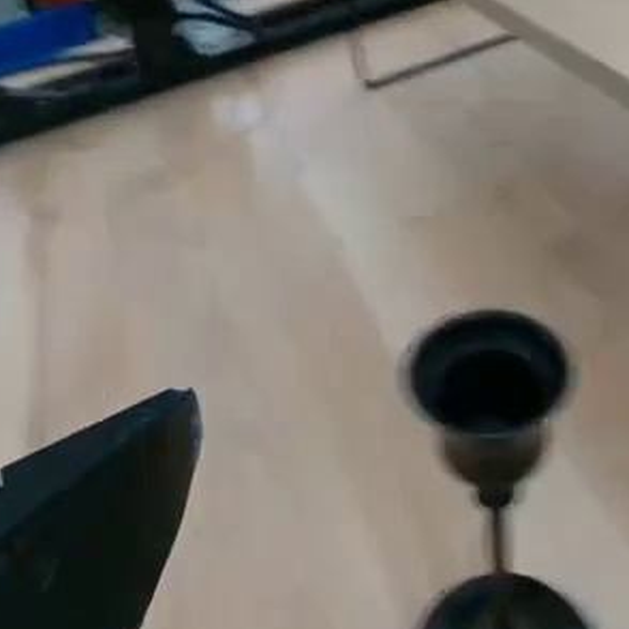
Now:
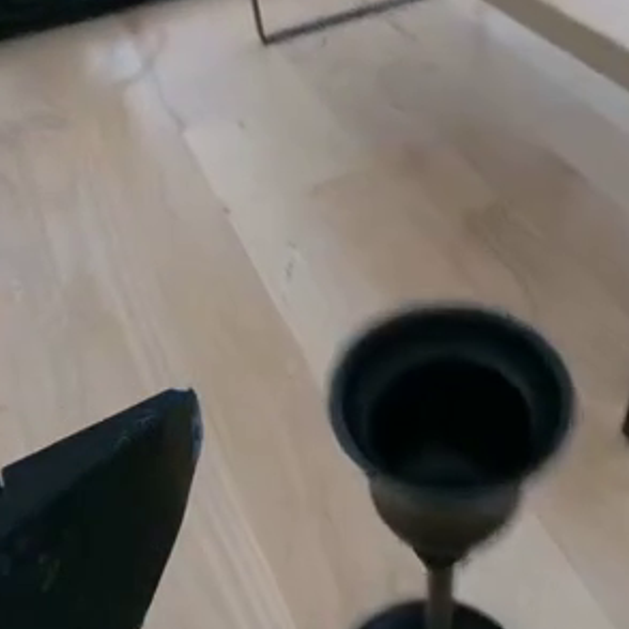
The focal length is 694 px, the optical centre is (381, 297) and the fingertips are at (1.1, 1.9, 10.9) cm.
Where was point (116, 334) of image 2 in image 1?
[244, 349]
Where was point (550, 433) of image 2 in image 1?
[556, 399]
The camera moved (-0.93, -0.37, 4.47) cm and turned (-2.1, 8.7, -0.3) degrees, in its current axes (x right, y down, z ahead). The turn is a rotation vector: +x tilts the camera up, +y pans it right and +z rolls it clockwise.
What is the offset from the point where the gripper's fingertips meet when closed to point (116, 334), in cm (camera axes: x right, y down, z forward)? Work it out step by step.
In image 1: (244, 349)
Lens distortion: small, but the parallax is too slight for a reliable depth
Depth by eye: about 33.1 cm
Right of the camera = (x - centre x) * depth / focal length = (116 - 381) * 33.1 / 694 = -12.6 cm
Down from the camera = (y - centre y) * depth / focal length = (334 - 297) * 33.1 / 694 = 1.8 cm
Offset = (right, down, depth) - fingertips = (-12.6, 1.8, 33.1) - (1.1, 1.9, 10.9) = (-13.7, -0.1, 22.2) cm
If I closed now, would that point be between the fingertips? no
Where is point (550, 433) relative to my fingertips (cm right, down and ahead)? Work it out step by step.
In image 1: (556, 399)
Lens distortion: small
Without the rotation = (556, 399) rotated by (2.1, -8.7, 0.3) degrees = (446, 371)
Parallax in x = 446 - 550 = -104 px
Pixels from centre = 446 - 381 = 65 px
Depth = (focal length * move right - pixels from centre * move ahead) / parallax = (694 * (-0.93) - 65 * 4.47) / (-104) = (-645.42 - 290.55) / (-104) = -935.97 / (-104) = 9.0 cm
Right of the camera = (x - centre x) * depth / focal length = (550 - 381) * 9.0 / 694 = 2.2 cm
Down from the camera = (y - centre y) * depth / focal length = (433 - 297) * 9.0 / 694 = 1.8 cm
Offset = (right, down, depth) - fingertips = (2.2, 1.8, 9.0) - (1.1, 1.9, 10.9) = (1.1, -0.1, -1.9) cm
If I closed now, would that point be between the fingertips? yes
